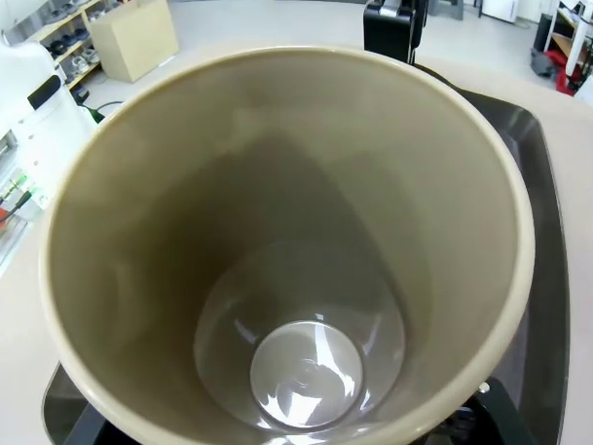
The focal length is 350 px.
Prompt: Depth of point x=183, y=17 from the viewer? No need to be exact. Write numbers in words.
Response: Two hundred ninety-eight centimetres.

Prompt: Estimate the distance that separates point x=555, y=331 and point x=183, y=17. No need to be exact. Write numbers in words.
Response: Three hundred seventy-four centimetres.

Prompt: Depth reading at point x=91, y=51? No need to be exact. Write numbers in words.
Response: Two hundred thirty-seven centimetres.

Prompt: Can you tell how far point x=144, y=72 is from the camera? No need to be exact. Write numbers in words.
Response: Two hundred twenty-seven centimetres.

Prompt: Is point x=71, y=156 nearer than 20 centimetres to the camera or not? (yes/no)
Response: No.

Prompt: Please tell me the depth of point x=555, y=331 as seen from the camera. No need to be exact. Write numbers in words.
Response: Sixteen centimetres.

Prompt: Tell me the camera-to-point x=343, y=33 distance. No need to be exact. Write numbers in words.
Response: Two hundred thirty-one centimetres.

